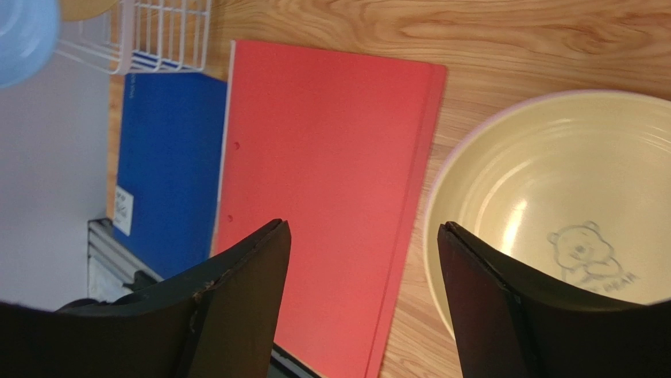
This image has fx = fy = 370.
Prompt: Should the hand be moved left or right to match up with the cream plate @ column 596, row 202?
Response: right

